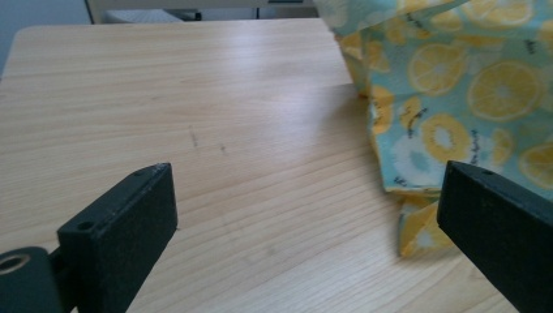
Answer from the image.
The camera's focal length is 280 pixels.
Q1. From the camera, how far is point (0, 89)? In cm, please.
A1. Point (0, 89) lies at roughly 26.7 centimetres from the camera.

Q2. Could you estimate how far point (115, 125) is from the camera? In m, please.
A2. Point (115, 125) sits 0.250 metres from the camera.

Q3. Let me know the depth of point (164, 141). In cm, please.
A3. The camera sees point (164, 141) at a depth of 24.4 centimetres.

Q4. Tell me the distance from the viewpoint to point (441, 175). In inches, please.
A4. The range from the camera to point (441, 175) is 9.6 inches.

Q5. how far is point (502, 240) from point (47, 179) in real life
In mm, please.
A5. The straight-line distance between point (47, 179) and point (502, 240) is 255 millimetres.

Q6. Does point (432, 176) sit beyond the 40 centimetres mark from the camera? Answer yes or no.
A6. No.

